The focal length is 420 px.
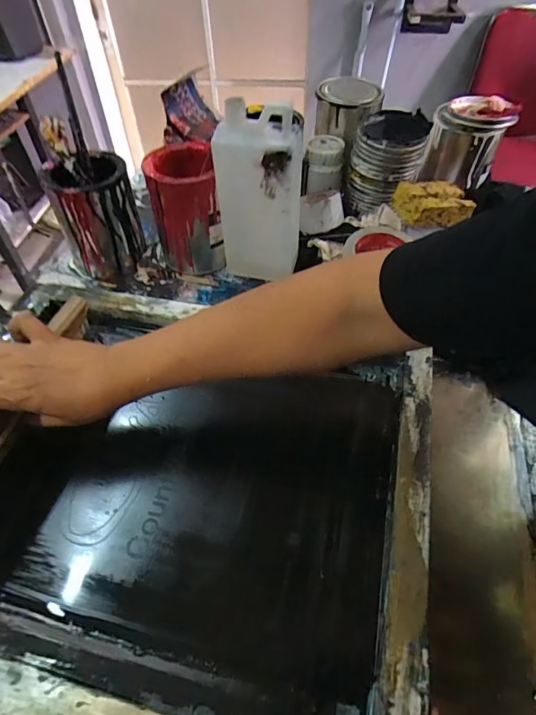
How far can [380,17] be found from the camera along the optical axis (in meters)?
1.54

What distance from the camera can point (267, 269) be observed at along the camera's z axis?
59.0 centimetres

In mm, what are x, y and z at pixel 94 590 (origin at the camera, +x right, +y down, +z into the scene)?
(-146, 197, 355)

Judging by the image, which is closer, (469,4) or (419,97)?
(469,4)

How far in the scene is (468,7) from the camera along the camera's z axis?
1.61 meters

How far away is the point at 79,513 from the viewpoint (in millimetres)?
396

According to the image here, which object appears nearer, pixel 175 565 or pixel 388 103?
pixel 175 565

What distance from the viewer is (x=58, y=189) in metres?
0.53

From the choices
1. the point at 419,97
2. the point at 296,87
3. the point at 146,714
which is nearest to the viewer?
the point at 146,714

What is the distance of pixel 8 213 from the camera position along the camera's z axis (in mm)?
1770

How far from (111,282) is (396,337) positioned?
0.47 metres

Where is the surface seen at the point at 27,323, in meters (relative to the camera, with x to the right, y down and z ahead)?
(-0.231, -0.032, 0.403)

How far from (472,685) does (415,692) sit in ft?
0.69

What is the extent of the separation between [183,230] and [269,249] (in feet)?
0.39

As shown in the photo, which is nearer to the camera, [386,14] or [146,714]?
[146,714]

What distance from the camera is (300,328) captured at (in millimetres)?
337

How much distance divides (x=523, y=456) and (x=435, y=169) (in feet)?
1.62

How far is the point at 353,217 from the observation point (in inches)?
24.42

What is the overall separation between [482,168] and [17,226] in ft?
5.92

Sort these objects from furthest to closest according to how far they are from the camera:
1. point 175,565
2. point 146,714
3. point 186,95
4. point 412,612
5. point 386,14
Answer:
point 386,14
point 186,95
point 175,565
point 412,612
point 146,714

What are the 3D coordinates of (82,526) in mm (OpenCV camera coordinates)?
(-172, 157, 388)

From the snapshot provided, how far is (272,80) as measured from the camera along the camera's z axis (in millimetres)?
1897

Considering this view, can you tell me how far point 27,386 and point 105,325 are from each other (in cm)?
20.5
